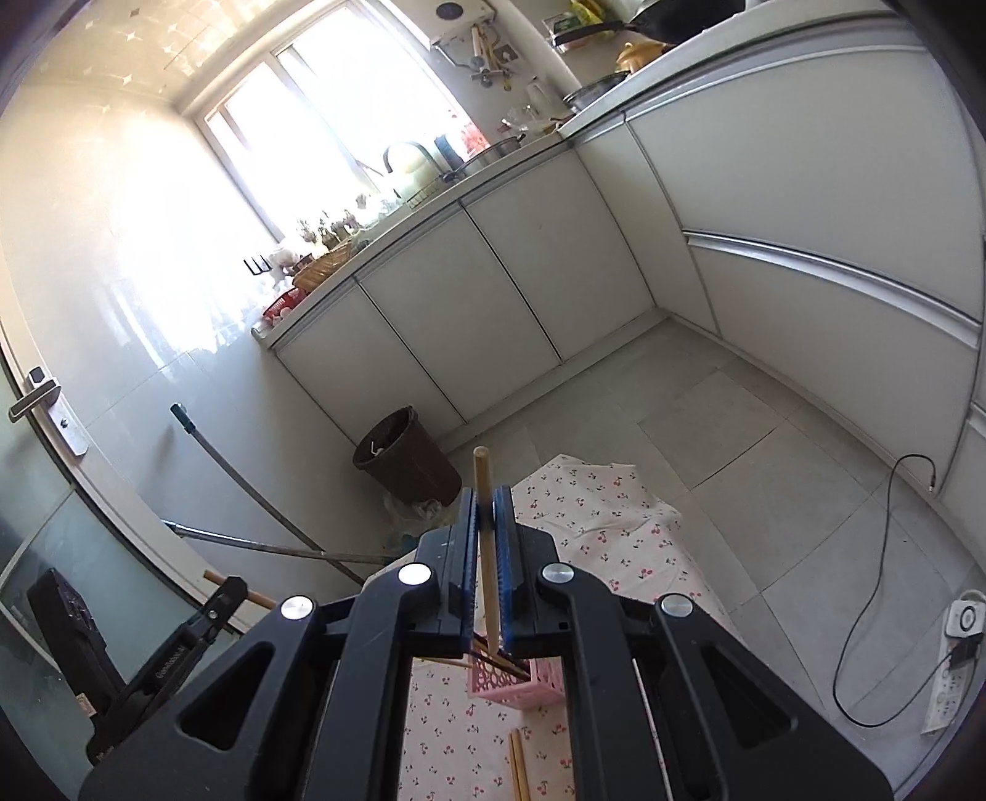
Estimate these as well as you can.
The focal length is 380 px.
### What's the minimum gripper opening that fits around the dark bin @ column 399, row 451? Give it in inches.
about 8.3in

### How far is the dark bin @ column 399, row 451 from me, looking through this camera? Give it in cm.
about 107.1cm

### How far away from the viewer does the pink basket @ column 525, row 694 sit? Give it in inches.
about 11.6in

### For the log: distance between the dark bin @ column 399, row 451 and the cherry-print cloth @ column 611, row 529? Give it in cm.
about 72.5cm

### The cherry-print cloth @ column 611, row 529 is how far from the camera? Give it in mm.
about 483mm

